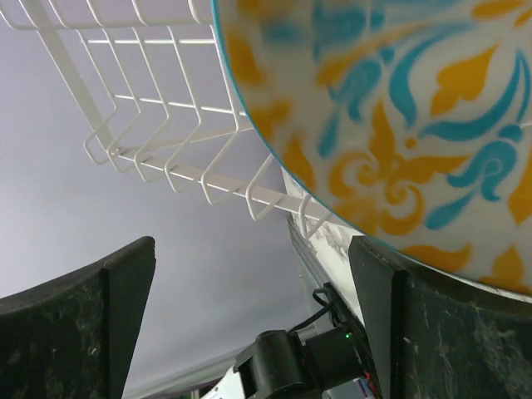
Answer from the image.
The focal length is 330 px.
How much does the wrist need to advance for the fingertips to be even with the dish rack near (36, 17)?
189 mm
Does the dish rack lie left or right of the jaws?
left
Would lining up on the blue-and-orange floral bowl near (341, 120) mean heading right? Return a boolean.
true
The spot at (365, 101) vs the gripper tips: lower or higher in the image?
higher
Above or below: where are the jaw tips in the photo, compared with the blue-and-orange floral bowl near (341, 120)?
below
